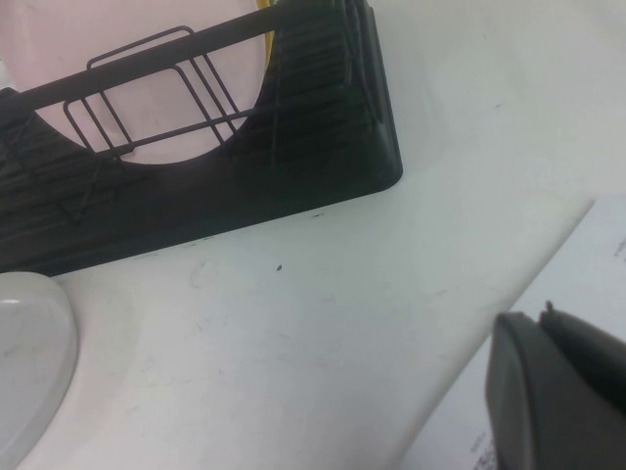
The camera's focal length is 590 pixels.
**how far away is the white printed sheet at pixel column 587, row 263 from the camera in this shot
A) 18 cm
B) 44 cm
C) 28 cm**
C)

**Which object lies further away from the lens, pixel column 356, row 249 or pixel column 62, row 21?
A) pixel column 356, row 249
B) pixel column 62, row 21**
B)

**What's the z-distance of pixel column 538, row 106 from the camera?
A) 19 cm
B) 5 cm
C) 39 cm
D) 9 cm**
C)

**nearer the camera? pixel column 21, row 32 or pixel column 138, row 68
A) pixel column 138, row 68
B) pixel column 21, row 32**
A)

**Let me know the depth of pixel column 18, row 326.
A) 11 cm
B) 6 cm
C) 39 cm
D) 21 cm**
C)

